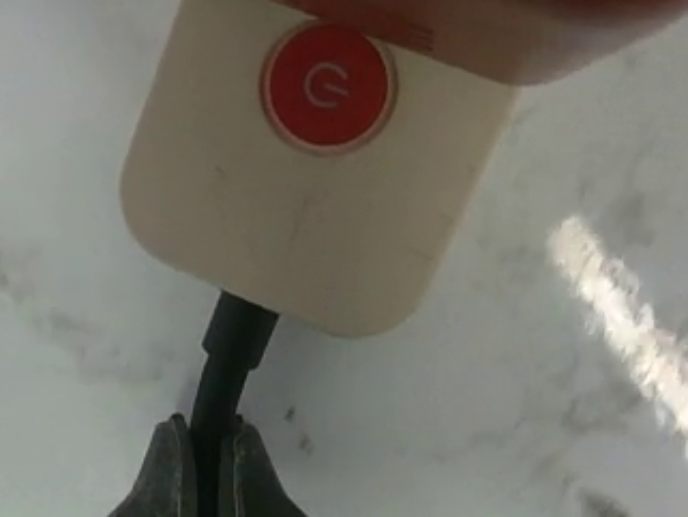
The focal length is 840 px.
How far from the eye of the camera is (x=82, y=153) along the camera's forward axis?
0.476 ft

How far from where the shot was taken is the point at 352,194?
11.6cm

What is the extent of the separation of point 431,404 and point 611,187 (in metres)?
0.045

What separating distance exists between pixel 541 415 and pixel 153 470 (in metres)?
0.068

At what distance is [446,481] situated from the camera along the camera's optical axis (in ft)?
0.487

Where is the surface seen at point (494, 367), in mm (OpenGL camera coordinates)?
(25, -19, -146)

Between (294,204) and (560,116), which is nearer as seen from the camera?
(294,204)

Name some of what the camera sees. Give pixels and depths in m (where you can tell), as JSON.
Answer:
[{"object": "black cable", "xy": [223, 357]}, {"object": "white plug", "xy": [318, 168], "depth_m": 0.116}]

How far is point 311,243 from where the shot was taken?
119 mm

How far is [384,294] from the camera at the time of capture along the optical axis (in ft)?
0.393

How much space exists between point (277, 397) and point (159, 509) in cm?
5.2

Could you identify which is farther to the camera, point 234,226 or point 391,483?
point 391,483

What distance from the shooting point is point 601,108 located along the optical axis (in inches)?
5.48

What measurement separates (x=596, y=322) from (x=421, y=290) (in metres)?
0.039

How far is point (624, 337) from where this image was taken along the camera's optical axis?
0.143 m

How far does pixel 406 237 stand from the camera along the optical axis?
11.8 centimetres

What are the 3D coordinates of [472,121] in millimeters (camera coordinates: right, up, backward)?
(16, 17, -113)
